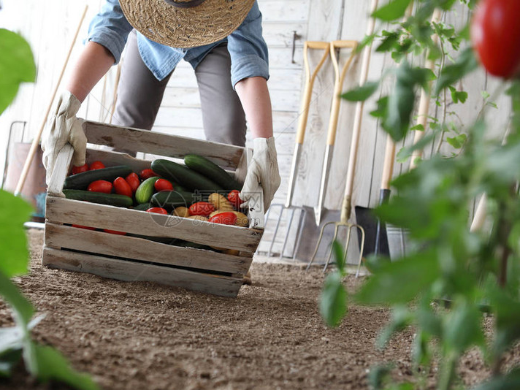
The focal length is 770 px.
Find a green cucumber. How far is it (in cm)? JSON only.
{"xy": [184, 176], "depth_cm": 184.5}
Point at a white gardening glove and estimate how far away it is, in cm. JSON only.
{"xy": [64, 134], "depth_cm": 178.0}
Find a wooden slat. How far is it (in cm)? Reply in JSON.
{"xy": [150, 224], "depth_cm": 161.3}
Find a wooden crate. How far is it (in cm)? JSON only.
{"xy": [147, 224], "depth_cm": 161.3}
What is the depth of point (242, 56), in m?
1.943
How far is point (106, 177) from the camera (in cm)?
184.5
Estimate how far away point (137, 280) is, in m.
1.666
